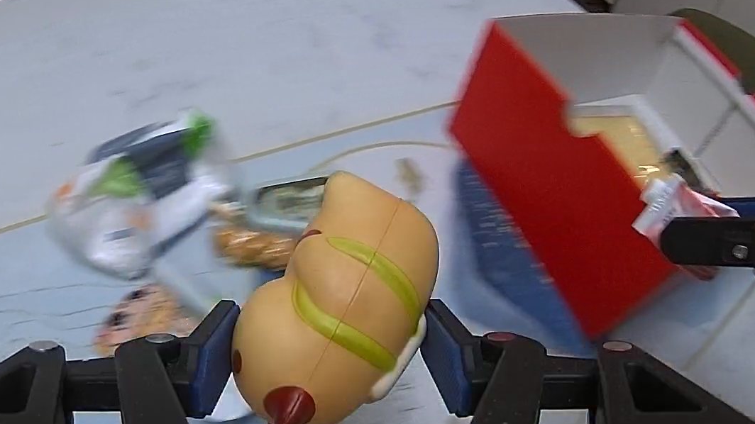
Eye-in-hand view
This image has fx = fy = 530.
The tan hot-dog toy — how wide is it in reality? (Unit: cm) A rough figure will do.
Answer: 4 centimeters
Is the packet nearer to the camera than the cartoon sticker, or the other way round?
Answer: the packet
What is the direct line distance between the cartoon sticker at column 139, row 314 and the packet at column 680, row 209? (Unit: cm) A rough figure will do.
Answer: 26 centimeters
